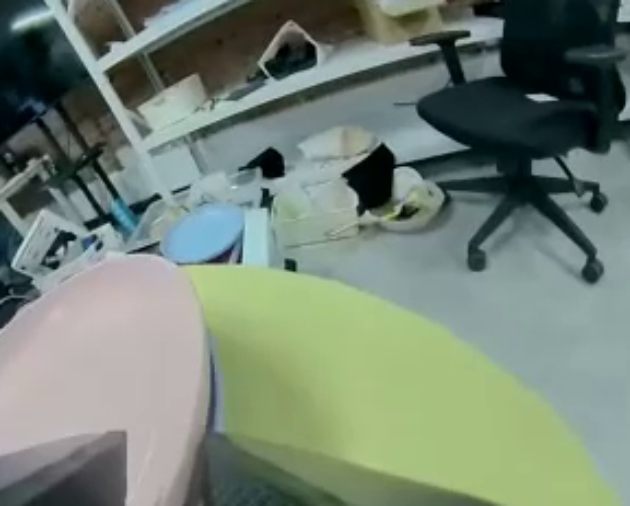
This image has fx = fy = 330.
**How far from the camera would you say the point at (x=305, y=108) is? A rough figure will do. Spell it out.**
One hundred ninety-three centimetres

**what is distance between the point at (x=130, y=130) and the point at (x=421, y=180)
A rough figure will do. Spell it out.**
One hundred twenty-nine centimetres

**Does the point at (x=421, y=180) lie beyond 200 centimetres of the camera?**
Nope

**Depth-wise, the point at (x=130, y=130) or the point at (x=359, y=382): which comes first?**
The point at (x=359, y=382)

